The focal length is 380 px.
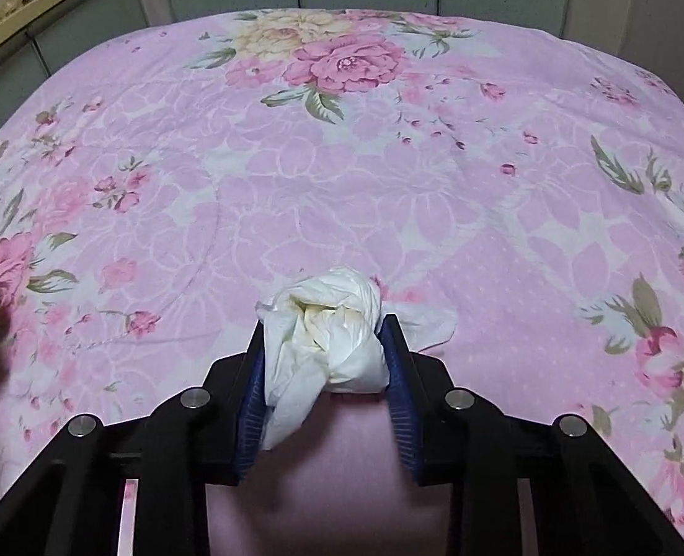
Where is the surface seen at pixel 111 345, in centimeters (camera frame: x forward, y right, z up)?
(13.2, -9.2, -3.0)

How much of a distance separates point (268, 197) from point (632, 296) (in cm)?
16.7

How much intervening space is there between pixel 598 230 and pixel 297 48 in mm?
232

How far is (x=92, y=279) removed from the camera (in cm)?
14.9

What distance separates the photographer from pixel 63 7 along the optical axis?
0.467m

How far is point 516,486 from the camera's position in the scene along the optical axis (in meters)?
0.056

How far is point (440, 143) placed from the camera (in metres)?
0.181

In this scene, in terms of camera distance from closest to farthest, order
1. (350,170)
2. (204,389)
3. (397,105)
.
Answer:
(204,389), (350,170), (397,105)

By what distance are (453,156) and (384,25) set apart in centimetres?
16.2

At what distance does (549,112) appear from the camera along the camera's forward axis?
7.56 inches

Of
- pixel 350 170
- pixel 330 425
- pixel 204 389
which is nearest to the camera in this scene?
pixel 204 389

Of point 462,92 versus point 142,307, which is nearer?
point 142,307

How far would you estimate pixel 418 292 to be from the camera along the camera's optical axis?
0.452 feet

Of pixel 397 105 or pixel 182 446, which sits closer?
pixel 182 446

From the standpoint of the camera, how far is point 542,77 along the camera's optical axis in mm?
214

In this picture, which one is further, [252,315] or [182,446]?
[252,315]

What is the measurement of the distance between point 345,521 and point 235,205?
5.38 inches

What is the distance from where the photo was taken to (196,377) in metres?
0.125

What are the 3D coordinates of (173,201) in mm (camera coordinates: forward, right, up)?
(172, -83, 36)

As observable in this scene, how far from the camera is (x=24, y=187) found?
7.44 inches

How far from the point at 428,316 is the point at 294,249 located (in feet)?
0.194

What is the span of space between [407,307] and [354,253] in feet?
0.103

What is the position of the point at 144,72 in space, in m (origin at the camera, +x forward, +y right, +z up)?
(0.247, -0.162, 0.163)
